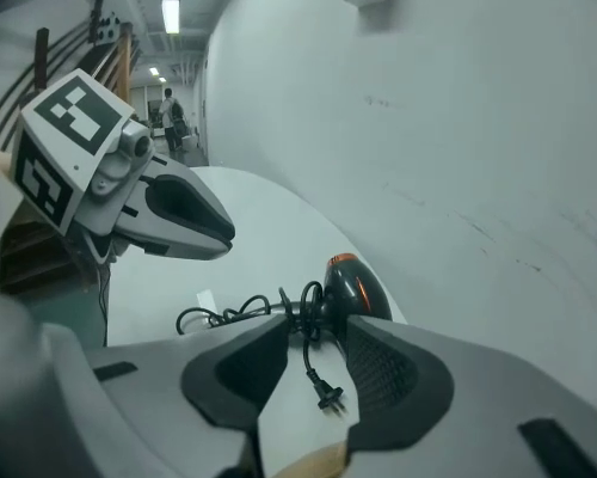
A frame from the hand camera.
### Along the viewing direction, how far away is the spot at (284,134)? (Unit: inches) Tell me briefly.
The distance from the camera to the spot at (284,134) is 23.5 in.

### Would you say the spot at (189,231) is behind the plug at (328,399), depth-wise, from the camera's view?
no

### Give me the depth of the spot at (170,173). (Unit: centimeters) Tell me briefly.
Relative to the camera, the spot at (170,173) sits at a depth of 14.2 cm.

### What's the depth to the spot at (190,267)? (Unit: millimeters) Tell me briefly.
The depth of the spot at (190,267) is 336 mm.

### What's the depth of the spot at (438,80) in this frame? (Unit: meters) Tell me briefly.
In camera coordinates, the spot at (438,80) has a depth of 0.172 m.

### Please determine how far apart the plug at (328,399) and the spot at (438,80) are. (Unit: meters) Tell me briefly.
From the plug at (328,399) to the spot at (438,80) it is 0.474 m.

